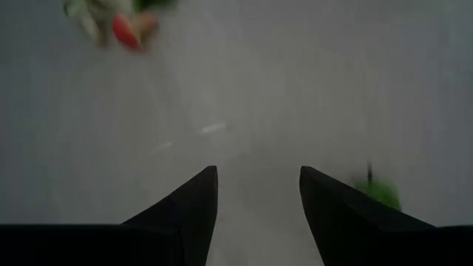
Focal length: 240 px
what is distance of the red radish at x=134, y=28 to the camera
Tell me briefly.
Looking through the camera, the red radish at x=134, y=28 is about 19.1 cm away.
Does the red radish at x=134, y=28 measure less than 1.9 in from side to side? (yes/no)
Yes.
